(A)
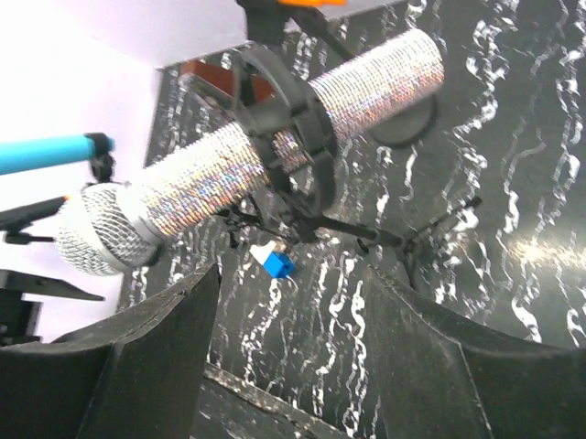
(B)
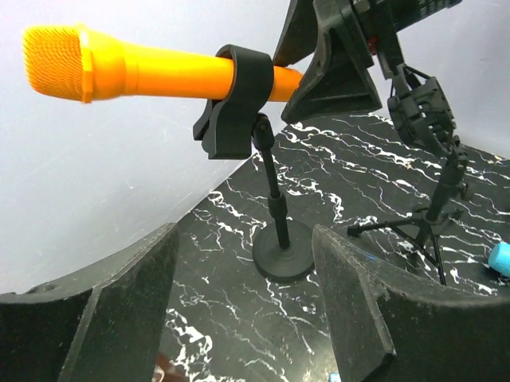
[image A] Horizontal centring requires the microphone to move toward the right.
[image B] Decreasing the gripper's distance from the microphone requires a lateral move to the left.
